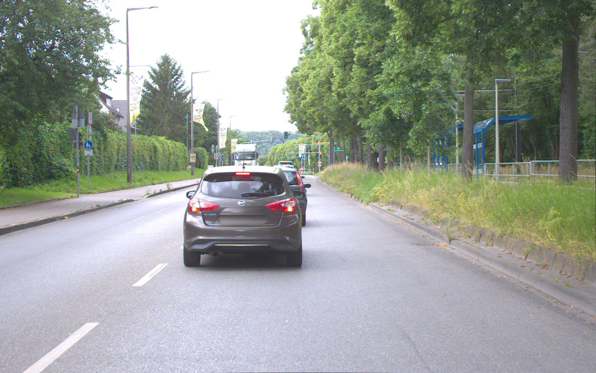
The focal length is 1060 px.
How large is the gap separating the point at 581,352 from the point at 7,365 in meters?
4.72

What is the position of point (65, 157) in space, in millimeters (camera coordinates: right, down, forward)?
(-11939, -1306, 55023)

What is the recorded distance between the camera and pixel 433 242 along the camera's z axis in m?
21.8

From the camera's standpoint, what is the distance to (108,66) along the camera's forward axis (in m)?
40.3

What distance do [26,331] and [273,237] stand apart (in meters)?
5.37

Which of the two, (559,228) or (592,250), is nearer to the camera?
(592,250)

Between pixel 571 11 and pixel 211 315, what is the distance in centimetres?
1377

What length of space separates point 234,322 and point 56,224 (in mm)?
19716

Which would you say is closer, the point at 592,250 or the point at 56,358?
the point at 56,358

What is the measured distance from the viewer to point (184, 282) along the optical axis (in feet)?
46.5

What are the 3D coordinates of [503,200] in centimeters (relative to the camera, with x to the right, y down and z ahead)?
(390, 34, 2004)

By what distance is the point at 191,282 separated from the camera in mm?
14186

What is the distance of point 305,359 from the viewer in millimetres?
8521

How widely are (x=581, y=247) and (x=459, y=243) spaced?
752 centimetres

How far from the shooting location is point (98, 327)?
1039cm

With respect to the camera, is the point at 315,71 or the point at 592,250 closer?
the point at 592,250

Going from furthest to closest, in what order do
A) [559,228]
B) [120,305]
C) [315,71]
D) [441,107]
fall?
[315,71]
[441,107]
[559,228]
[120,305]

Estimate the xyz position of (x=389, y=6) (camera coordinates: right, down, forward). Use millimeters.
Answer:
(2627, -4909, 29770)

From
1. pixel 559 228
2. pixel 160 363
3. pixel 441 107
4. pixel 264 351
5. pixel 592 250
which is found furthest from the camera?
pixel 441 107

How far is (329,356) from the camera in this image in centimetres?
868

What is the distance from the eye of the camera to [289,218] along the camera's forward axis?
49.5ft

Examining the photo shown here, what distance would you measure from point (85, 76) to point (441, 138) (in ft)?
43.6

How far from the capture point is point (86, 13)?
1459 inches
